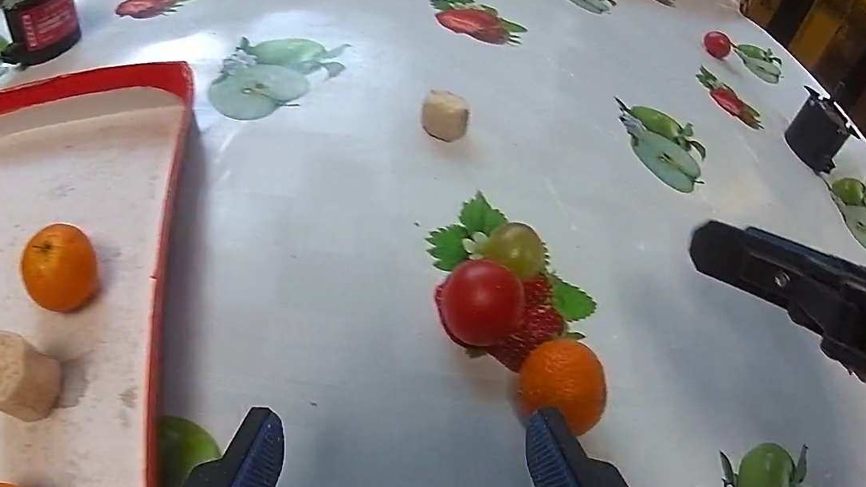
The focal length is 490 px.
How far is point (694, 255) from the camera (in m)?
0.147
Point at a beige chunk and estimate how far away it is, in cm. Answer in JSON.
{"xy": [444, 115], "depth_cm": 24.6}
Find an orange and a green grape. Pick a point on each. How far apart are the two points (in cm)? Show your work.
Orange: pixel (562, 387), depth ≈ 15.5 cm
Green grape: pixel (515, 248), depth ≈ 19.8 cm
Offset across the image ≈ 5.0 cm
Depth offset = 19.8 − 15.5 = 4.3 cm
Distance = √(offset across the image² + depth offset²) = √(5.0² + 4.3²) = 6.6 cm
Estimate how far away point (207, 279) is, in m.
0.192
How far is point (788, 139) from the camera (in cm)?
36.2
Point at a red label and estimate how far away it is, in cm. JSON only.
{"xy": [41, 21], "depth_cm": 23.9}
